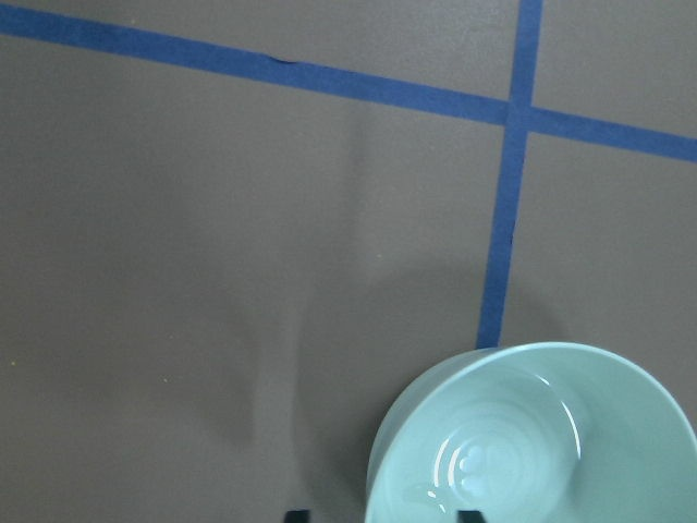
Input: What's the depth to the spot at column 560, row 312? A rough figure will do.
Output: About 21 cm.
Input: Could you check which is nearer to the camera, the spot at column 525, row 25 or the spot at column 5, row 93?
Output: The spot at column 5, row 93.
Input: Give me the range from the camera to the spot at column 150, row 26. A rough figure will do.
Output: About 18 cm.
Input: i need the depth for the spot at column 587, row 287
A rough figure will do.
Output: About 21 cm.
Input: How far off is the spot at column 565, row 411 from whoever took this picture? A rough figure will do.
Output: About 21 cm.
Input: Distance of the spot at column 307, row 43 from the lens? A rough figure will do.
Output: About 19 cm.
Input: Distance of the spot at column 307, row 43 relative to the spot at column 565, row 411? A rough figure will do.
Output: About 18 cm.
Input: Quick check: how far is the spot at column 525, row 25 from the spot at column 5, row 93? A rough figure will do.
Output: About 19 cm.
